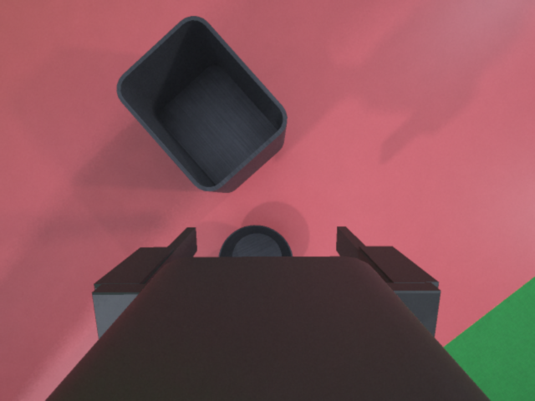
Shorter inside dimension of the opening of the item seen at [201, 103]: 6.9 cm
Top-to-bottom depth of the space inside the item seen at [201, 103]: 5.6 cm
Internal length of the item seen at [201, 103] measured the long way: 9.0 cm
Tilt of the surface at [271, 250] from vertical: 90°
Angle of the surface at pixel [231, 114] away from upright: 90°
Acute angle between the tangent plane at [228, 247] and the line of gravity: 28°
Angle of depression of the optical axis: 88°
